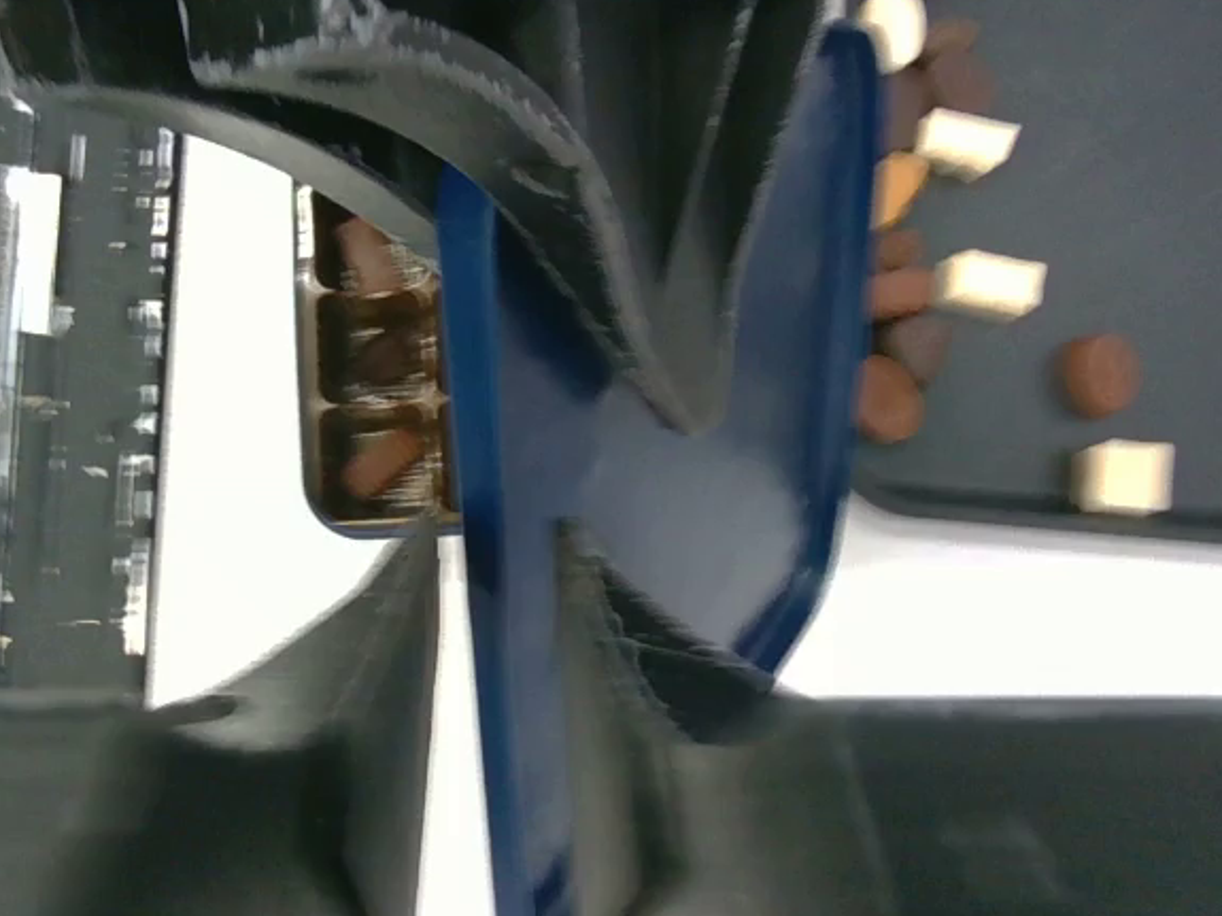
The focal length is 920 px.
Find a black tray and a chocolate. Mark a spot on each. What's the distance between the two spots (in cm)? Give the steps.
Black tray: pixel (1195, 39), depth ≈ 40.3 cm
Chocolate: pixel (1101, 368), depth ≈ 37.6 cm
Difference across the image ≈ 15.9 cm
Depth difference = 40.3 - 37.6 = 2.7 cm
Total distance = √(difference across the image² + depth difference²) = √(15.9² + 2.7²) = 16.1 cm
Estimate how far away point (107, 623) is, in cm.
37.9
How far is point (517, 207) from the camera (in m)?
0.12
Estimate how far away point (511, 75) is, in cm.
9.6
